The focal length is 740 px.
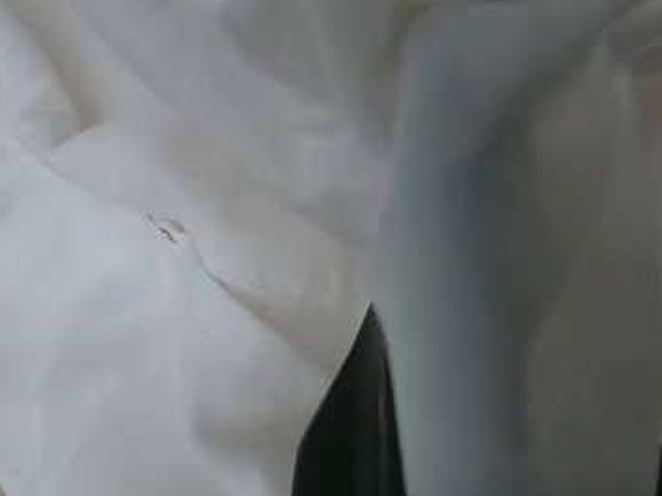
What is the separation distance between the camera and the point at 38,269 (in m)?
0.19

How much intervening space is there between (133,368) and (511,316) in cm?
11.2

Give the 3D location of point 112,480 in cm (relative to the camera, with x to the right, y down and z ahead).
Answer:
(-5.0, 5.3, 17.0)

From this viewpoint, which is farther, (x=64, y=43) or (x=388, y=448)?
(x=64, y=43)

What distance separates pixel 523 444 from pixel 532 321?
0.02 m

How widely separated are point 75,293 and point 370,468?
13.0 centimetres

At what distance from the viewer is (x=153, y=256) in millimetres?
169

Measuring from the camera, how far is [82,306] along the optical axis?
18.3 cm

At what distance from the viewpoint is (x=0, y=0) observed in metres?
0.19

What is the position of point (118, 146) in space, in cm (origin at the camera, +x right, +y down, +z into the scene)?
(-4.7, -2.3, 16.8)

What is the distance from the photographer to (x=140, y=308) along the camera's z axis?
173mm

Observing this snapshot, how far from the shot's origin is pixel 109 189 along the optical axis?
17.0 cm

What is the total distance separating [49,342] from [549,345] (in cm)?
13.9

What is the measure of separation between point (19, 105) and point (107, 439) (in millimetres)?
82

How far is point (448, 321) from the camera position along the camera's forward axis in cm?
8.6

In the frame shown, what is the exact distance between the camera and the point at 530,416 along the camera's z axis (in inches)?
3.10

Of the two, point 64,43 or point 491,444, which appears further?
point 64,43

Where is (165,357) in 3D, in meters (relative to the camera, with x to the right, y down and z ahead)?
(-0.037, 0.025, 0.168)

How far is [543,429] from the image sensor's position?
0.08 m
